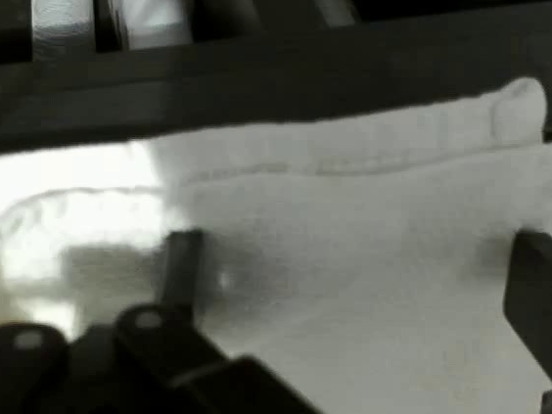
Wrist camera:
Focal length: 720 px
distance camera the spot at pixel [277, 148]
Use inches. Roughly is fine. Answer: Close to 6 in.
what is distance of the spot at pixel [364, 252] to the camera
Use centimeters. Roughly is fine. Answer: It's 16 cm away.
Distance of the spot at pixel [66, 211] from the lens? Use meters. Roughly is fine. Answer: Maybe 0.15 m.
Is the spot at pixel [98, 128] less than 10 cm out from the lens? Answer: no
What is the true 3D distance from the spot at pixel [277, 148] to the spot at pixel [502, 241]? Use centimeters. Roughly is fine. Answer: Just about 6 cm.
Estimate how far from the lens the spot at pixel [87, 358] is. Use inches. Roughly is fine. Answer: I'd estimate 5 in.
